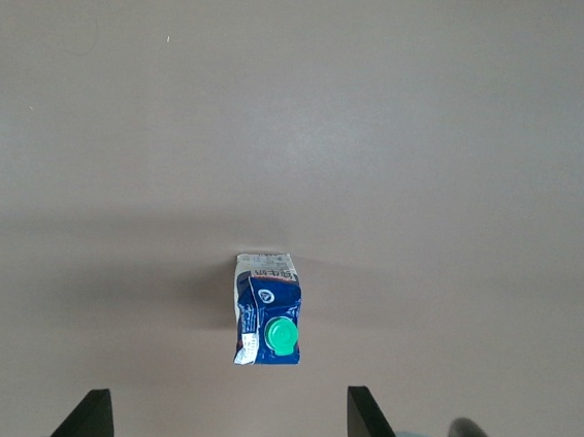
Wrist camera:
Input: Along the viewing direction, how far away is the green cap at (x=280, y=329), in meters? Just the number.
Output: 0.385
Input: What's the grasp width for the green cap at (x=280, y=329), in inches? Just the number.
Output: 1.2
